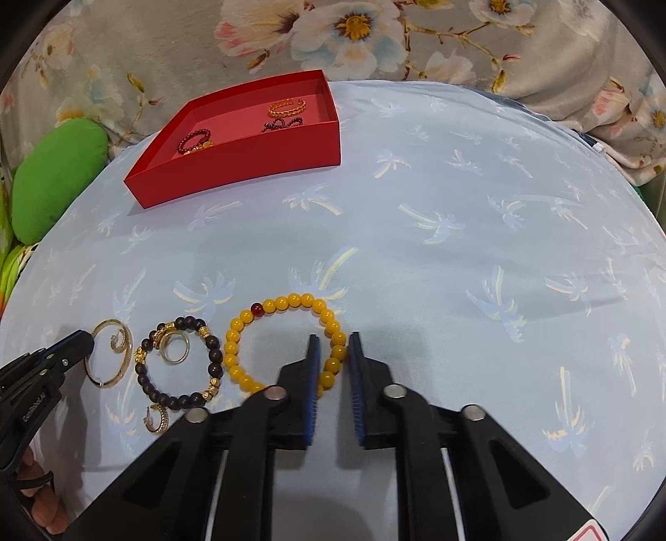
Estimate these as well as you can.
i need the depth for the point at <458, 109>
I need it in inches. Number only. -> 12.0
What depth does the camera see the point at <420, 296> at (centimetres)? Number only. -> 14.0
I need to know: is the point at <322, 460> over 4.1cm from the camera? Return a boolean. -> True
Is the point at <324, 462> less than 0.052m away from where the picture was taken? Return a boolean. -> False
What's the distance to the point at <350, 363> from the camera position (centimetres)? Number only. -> 11.1
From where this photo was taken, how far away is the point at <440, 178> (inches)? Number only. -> 8.4
